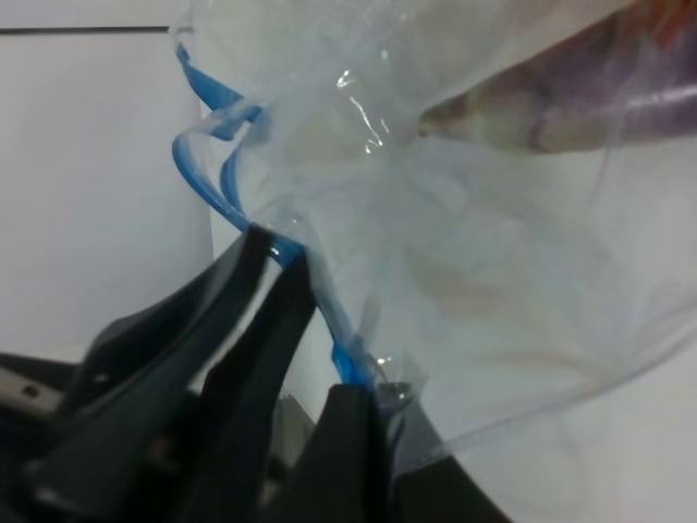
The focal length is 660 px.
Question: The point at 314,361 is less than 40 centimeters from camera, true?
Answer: No.

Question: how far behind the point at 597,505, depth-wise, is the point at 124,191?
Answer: About 52.1 centimeters.

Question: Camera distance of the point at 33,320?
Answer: About 84.2 centimeters.

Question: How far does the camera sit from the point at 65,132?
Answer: About 76.7 centimeters.

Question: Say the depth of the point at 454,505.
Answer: About 8.0 centimeters.

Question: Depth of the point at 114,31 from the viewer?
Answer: About 74.9 centimeters.

